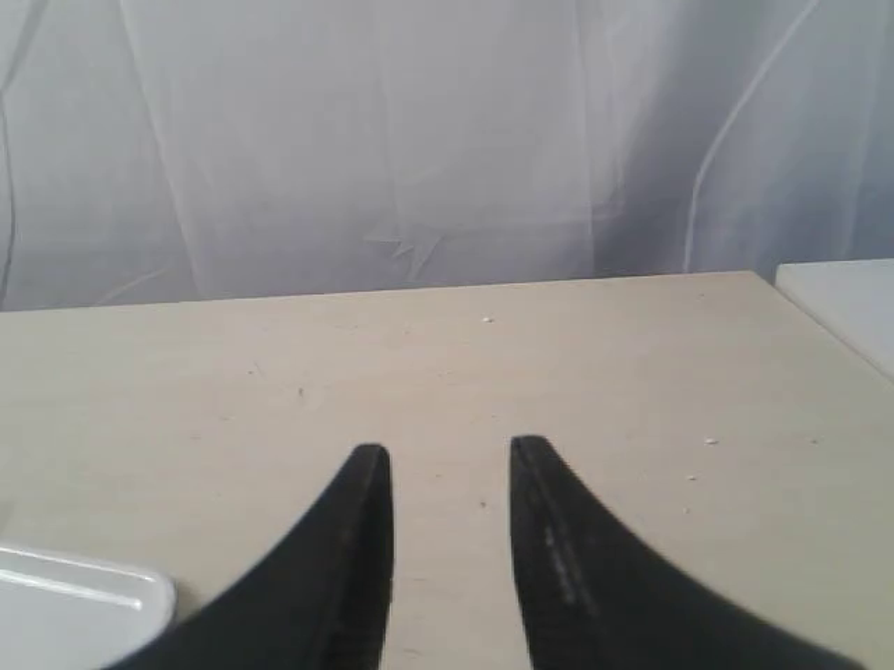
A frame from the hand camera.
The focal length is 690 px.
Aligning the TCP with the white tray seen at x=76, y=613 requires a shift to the left.
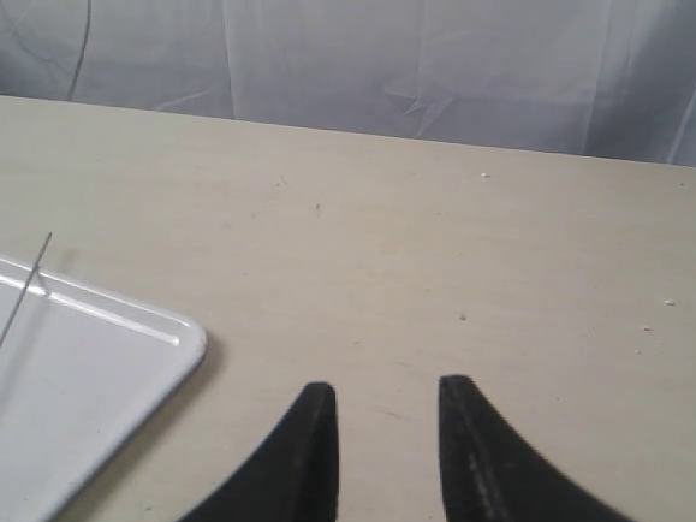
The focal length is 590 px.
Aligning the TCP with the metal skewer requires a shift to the left.
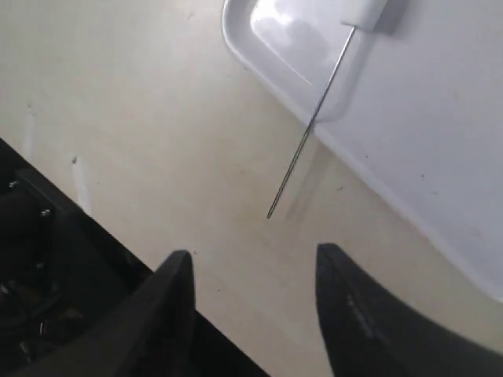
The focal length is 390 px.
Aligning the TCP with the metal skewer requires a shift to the right.
